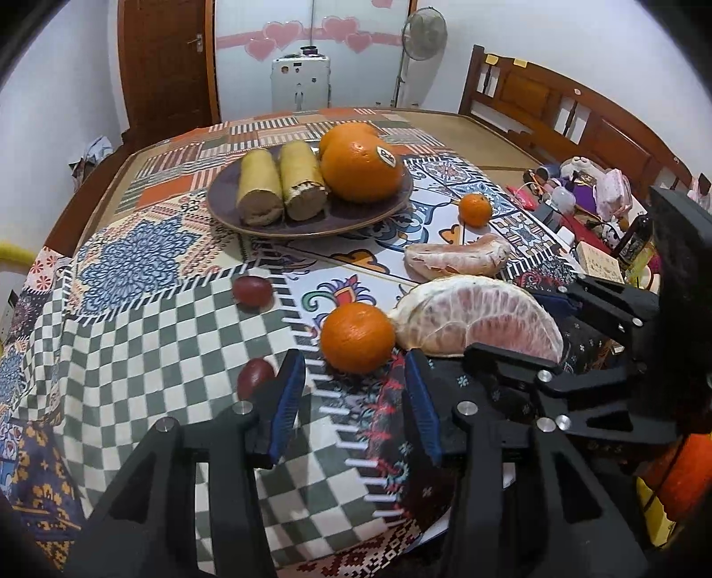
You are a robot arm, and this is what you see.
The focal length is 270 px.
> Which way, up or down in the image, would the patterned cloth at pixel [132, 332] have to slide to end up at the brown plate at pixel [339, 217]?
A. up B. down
A
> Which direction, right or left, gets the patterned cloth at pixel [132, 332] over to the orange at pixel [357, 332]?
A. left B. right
B
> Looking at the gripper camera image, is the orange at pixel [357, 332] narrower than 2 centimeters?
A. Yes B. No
B
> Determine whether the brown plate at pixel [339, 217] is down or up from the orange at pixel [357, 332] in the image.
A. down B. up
B
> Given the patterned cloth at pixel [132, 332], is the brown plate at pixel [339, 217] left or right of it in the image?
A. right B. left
A
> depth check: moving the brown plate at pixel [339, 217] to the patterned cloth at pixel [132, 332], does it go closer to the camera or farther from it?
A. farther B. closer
B
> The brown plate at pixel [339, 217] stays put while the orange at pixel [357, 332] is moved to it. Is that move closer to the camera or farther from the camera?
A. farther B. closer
A
